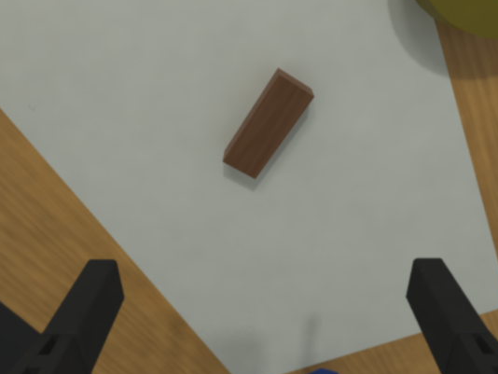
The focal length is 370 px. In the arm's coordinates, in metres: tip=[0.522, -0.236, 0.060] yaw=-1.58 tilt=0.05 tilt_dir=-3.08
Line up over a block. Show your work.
Block: pixel (268, 123)
Spot straight below the gripper: (263, 130)
Gap right in the picture ≈ 0.003 m
Gap up in the picture ≈ 0.004 m
Picture right, in the arm's axes = (cos(yaw), sin(yaw)) = (cos(-1.58), sin(-1.58)) = (-0.009, -1.000)
Picture up, in the arm's axes = (-sin(yaw), cos(yaw)) = (1.000, -0.009)
Move = gap right × picture right + gap up × picture up = 0.003 × (-0.009, -1.000) + 0.004 × (1.000, -0.009) = (0.004, -0.003) m
New position = tip + move = (0.522, -0.236) + (0.004, -0.003) = (0.526, -0.239) m
Distance to move = √(0.004² + (-0.003)²) = 0.005 m
Already lined up (within 0.02 m)? 0.005 < 0.02, so yes
